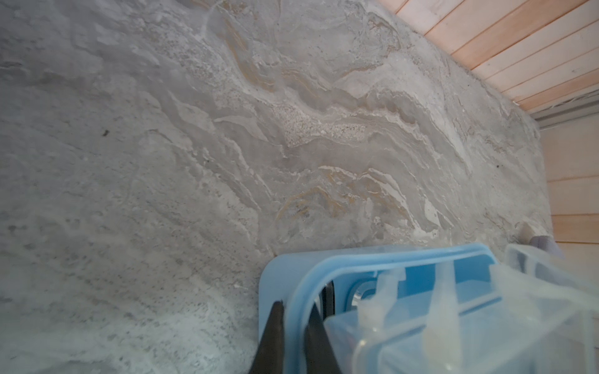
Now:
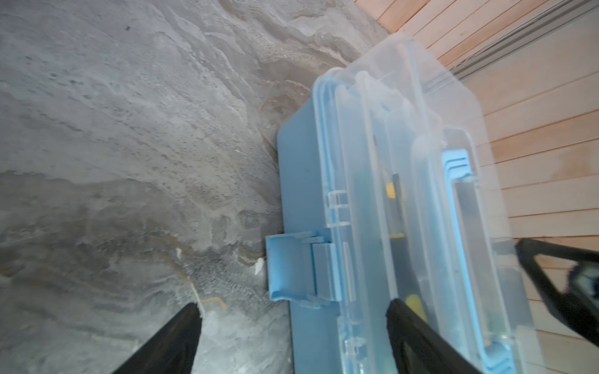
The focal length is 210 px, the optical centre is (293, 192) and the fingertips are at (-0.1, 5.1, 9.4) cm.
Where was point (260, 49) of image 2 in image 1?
[290, 128]
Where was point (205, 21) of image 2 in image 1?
[218, 102]
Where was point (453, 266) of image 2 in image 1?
out of view
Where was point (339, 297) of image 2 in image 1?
out of view
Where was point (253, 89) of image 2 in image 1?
[271, 189]
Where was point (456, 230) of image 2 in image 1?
out of view
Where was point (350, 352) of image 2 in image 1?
out of view
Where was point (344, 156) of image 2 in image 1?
out of view
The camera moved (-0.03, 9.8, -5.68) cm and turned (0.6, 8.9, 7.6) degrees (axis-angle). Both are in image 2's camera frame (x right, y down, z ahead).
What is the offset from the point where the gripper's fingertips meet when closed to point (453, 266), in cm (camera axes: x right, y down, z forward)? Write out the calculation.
In image 1: out of view, so can't triangulate
Estimated depth ≈ 11.1 cm
Right of the camera ≈ 8.5 cm
Down from the camera ≈ 3.6 cm
From the fingertips = (right, down, depth) − fingertips = (8.5, 3.6, 11.1) − (-0.1, 5.1, 9.4) = (8.6, -1.5, 1.7) cm
If I closed now, would that point be between the fingertips? no
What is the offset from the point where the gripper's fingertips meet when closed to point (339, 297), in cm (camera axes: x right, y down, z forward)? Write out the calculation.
In image 1: out of view, so can't triangulate
Estimated depth ≈ 13.3 cm
Right of the camera ≈ 3.0 cm
Down from the camera ≈ 6.2 cm
From the fingertips = (right, down, depth) − fingertips = (3.0, 6.2, 13.3) − (-0.1, 5.1, 9.4) = (3.1, 1.1, 3.9) cm
If I closed now, would that point be between the fingertips? no
